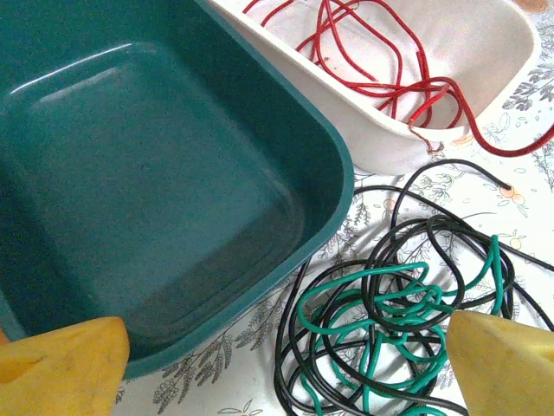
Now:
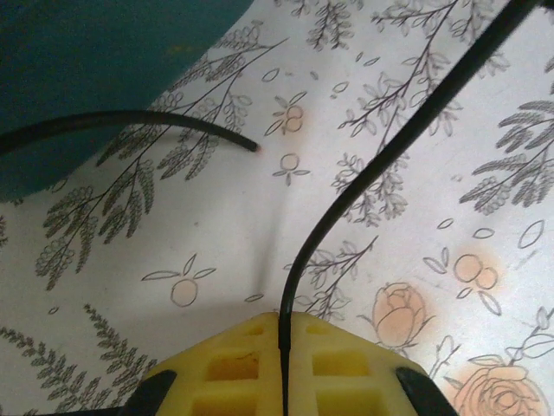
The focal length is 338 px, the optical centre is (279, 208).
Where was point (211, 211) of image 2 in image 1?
[263, 372]
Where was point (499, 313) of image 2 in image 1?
out of view
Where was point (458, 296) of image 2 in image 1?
out of view
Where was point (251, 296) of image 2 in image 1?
out of view
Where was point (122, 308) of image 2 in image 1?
out of view
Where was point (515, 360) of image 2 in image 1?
out of view
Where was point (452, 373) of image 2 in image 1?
out of view
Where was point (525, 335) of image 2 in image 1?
out of view
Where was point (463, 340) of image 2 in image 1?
out of view
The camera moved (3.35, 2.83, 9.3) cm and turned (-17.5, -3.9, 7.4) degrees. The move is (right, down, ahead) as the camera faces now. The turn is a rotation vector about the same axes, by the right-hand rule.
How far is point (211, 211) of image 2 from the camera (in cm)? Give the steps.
Same point in image 1: (263, 372)
Lens distortion: small
Corrected for the turn = (263, 372) rotated by (17.5, 3.9, -7.4) degrees = (300, 257)
Parallax in x = 300 - 211 = 89 px
Pixels from centre = 300 - 279 = 21 px
Depth = (focal length * move right - pixels from centre * move ahead) / parallax = (338 * 3.35 - 21 * 9.3) / 89 = (1132.3 - 195.3) / 89 = 937 / 89 = 10.5 cm
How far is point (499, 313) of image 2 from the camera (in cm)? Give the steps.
Same point in image 1: out of view, so can't triangulate
Depth ≈ 10.1 cm
